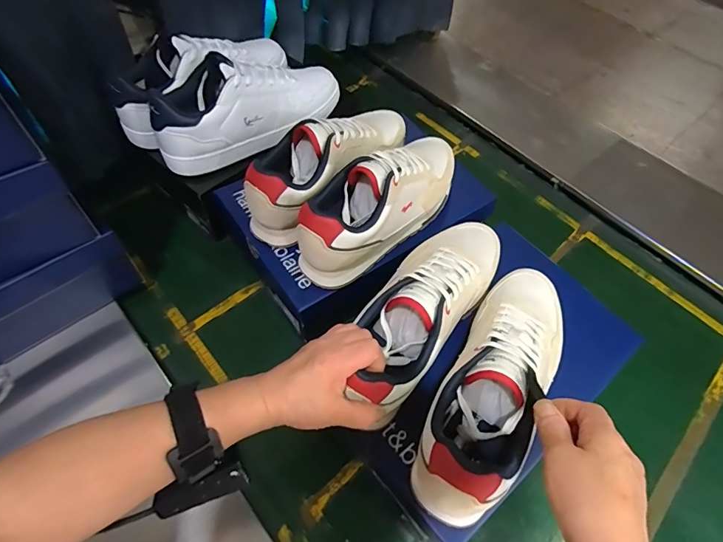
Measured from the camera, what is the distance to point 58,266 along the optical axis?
50.0 cm

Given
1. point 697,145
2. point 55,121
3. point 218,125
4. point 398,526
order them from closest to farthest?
point 398,526 < point 218,125 < point 55,121 < point 697,145

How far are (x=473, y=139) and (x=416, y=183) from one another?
0.43m

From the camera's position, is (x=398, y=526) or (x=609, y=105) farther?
(x=609, y=105)

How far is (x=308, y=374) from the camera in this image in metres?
0.34

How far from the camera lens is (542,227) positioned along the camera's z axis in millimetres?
748

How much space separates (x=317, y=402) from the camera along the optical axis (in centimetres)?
34.3

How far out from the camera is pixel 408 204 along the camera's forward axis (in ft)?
1.69

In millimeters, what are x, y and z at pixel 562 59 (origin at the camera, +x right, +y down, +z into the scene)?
(1120, -1175, 2251)

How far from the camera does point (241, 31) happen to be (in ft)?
2.48

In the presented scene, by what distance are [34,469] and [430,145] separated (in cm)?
53.6

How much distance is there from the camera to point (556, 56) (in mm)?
2252

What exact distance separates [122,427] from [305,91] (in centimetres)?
54.5

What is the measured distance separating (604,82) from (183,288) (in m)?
2.44

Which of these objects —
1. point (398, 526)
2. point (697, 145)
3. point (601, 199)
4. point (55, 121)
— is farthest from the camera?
point (697, 145)

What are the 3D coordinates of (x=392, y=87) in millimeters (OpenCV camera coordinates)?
(75, -428, 962)

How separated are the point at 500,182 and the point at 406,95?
31.9 cm

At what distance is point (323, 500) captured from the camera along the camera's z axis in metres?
0.50

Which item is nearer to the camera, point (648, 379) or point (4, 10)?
point (4, 10)

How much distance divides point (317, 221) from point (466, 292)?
0.17 meters

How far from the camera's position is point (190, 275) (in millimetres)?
707

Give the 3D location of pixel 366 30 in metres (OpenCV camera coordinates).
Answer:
(0.014, -0.539, 0.927)

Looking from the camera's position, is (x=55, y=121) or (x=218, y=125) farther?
(x=55, y=121)
